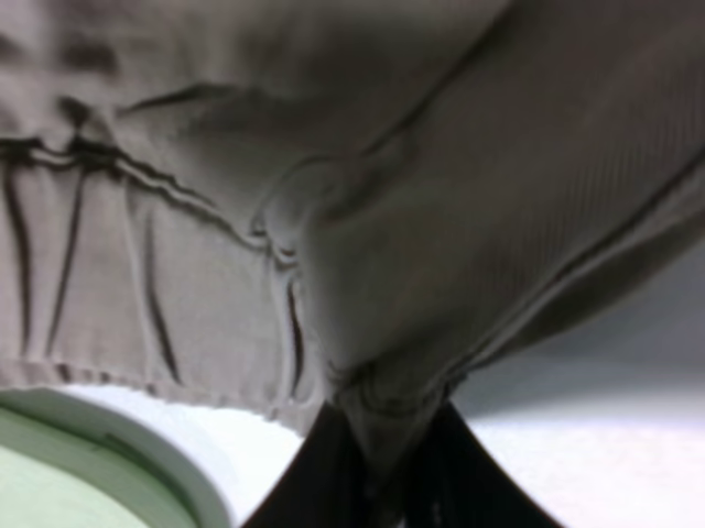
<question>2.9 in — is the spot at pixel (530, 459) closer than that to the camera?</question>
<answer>No</answer>
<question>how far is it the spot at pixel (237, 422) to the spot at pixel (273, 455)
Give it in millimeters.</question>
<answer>Around 12 mm</answer>
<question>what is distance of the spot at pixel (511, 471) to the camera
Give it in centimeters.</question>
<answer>Around 12.7 cm</answer>
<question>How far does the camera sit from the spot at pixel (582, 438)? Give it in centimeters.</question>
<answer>Around 11.5 cm</answer>
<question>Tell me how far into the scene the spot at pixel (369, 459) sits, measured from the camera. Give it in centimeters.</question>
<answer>Around 9.8 cm</answer>
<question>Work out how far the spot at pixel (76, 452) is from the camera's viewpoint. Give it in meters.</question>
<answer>Around 0.168 m</answer>
